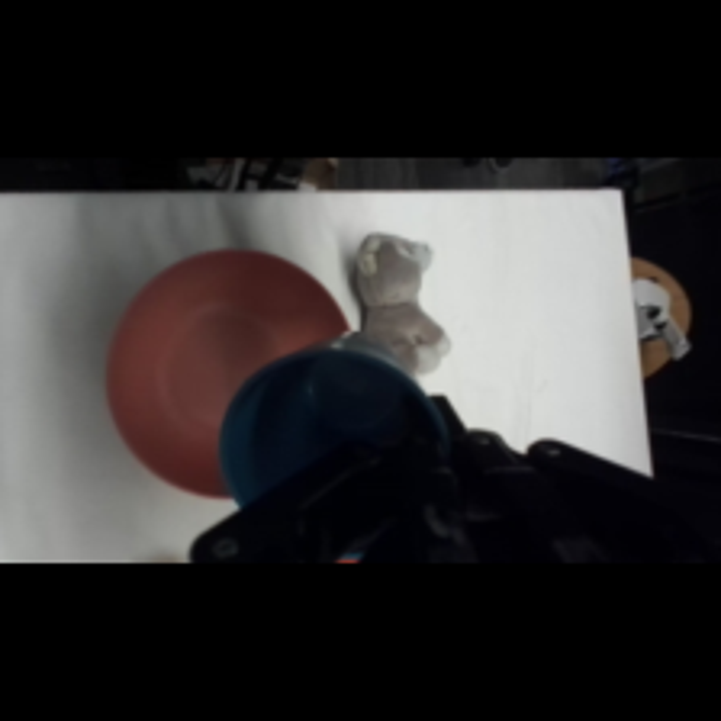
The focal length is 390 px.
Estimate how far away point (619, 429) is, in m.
0.583
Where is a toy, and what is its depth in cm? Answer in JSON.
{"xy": [394, 304], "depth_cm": 34.8}
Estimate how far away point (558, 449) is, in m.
0.116
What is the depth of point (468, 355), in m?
0.447
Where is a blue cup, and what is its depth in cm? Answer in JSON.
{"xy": [329, 423], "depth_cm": 20.4}
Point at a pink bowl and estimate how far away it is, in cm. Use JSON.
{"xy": [185, 362], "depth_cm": 30.8}
